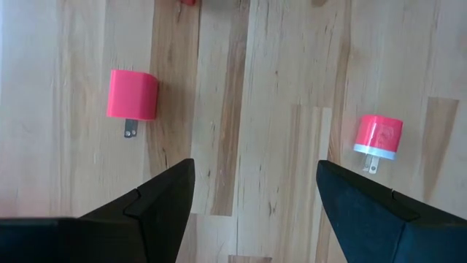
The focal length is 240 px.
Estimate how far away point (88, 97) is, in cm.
21.9
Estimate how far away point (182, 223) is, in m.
0.089
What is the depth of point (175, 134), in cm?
22.4
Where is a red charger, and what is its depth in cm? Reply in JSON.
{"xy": [132, 105], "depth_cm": 18.8}
